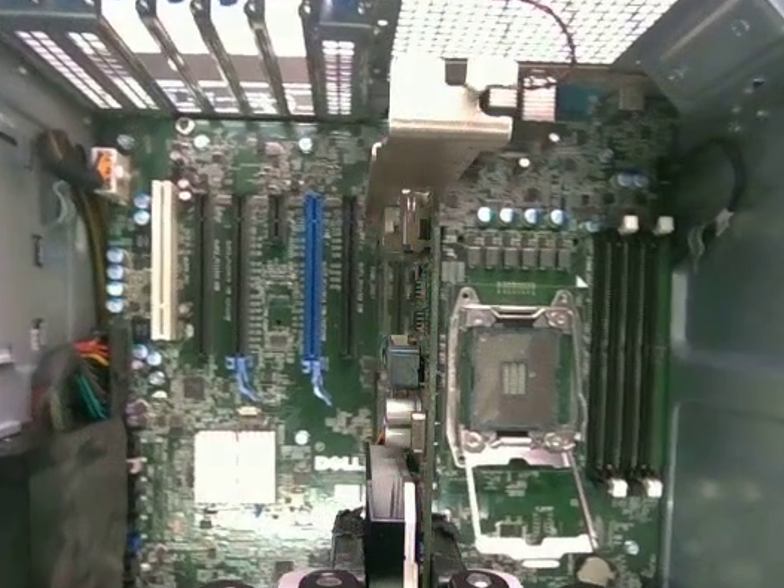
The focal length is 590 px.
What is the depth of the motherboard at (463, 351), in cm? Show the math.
True size ≈ 30.0 cm
Edges: (134, 358), (662, 347)
Size in the image = √((662 − 134)² + (358 − 347)²) = 528 px
Depth = focal length × true size ÷ size in the image = 590 × 30.0 ÷ 528 = 33.5 cm
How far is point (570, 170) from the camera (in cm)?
33.2
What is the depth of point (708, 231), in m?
0.306
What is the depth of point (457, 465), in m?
0.335
